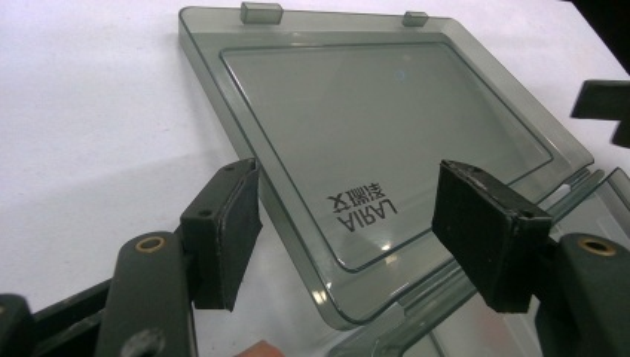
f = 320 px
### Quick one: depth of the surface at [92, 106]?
110 millimetres

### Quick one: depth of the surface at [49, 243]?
90 millimetres

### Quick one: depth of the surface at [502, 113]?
235 millimetres

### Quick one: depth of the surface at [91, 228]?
95 millimetres

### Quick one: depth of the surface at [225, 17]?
154 millimetres

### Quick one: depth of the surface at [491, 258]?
69 millimetres

